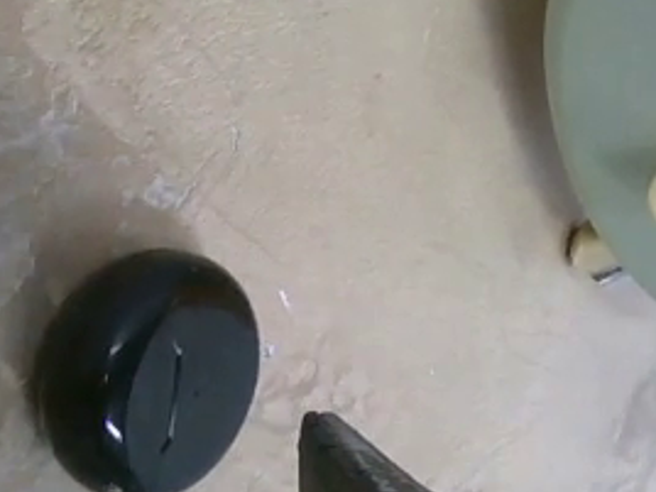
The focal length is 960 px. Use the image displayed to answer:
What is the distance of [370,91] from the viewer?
237mm

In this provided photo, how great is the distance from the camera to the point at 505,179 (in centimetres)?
30.5

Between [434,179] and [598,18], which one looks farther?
[434,179]

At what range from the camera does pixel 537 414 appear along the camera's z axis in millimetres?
367

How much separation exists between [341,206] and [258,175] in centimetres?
3.4

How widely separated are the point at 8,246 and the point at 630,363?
338mm

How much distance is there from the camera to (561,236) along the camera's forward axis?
1.139 ft

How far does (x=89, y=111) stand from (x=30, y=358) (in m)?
0.046

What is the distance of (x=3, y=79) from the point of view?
152 millimetres

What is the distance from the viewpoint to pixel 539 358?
0.358 meters

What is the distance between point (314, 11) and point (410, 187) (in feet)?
0.211

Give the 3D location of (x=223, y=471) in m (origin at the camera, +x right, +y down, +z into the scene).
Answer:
(-0.025, 0.053, 0.222)

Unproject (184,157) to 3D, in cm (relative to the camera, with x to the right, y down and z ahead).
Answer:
(-2.9, -1.8, 19.1)

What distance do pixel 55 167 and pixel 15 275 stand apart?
0.067 ft

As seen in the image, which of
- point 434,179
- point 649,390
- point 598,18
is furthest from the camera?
point 649,390

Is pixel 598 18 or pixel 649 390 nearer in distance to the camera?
pixel 598 18

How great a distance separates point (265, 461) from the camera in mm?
235

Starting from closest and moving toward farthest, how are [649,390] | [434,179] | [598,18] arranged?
[598,18]
[434,179]
[649,390]

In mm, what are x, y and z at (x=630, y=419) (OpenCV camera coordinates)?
(134, 79, 456)

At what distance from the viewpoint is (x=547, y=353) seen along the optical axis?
0.361m

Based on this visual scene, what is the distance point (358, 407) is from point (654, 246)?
0.331 feet

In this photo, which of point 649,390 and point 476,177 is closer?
point 476,177

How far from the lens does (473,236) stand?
0.296 metres
